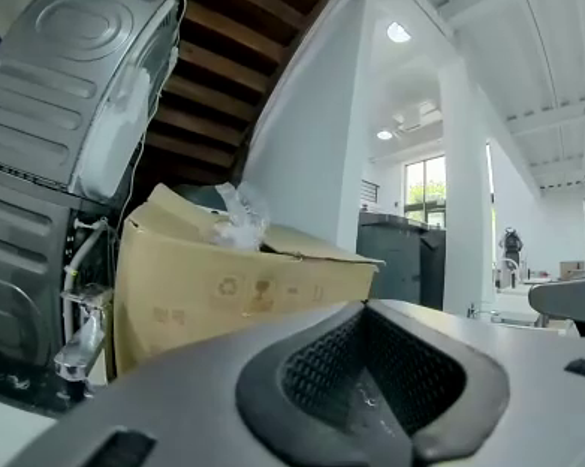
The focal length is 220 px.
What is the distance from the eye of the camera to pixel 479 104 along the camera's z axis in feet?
3.540

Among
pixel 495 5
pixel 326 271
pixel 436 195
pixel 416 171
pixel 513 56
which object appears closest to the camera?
pixel 326 271

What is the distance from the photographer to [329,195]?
862 mm

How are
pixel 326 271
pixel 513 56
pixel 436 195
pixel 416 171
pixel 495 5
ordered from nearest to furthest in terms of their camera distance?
1. pixel 326 271
2. pixel 495 5
3. pixel 513 56
4. pixel 436 195
5. pixel 416 171

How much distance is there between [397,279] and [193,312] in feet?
3.145

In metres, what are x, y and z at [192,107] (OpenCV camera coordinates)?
(-0.858, -0.970, 1.663)

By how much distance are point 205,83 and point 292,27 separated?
29.98 inches

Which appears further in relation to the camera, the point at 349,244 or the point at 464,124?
the point at 464,124

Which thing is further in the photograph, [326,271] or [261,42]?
[261,42]

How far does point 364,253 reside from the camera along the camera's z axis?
1.031 metres

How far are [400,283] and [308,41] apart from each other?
191.2 centimetres

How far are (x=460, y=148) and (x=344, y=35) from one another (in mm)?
1025

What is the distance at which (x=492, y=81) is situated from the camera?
1.370 metres

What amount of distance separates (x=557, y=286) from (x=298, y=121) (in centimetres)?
140.5

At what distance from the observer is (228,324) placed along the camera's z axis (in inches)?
16.50

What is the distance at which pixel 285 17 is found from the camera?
3.605ft

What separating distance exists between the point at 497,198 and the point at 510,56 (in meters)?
4.443

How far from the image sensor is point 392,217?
1.003 metres

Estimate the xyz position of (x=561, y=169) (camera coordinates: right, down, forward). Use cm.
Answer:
(492.0, -99.7, 218.2)

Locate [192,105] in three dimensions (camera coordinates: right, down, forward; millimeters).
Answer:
(-855, -977, 1651)

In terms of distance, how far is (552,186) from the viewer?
293.9 cm

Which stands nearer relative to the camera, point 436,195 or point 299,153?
point 299,153

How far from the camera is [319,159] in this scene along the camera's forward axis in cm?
97.7
